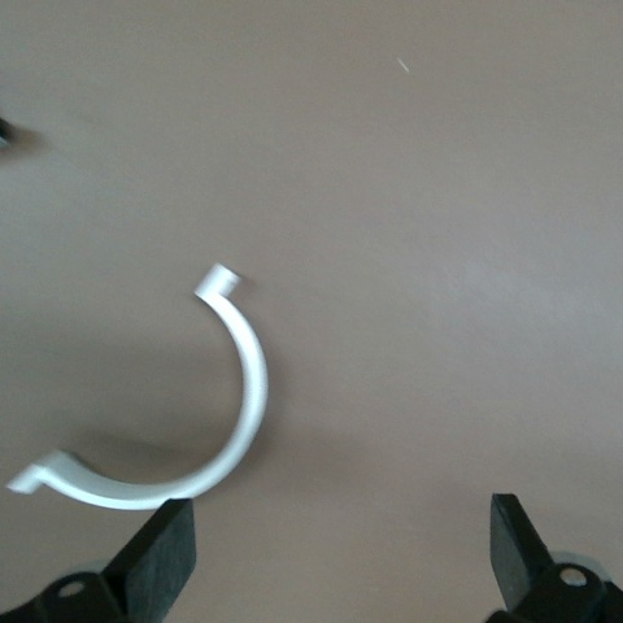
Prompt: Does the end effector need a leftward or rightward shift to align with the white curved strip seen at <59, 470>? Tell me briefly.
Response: Confirmed: left.

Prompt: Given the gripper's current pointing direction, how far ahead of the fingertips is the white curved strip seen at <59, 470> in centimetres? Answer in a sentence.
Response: That'd be 16.2 cm.

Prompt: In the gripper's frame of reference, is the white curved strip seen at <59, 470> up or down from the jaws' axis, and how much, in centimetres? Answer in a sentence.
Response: Move the gripper 5.4 cm down.

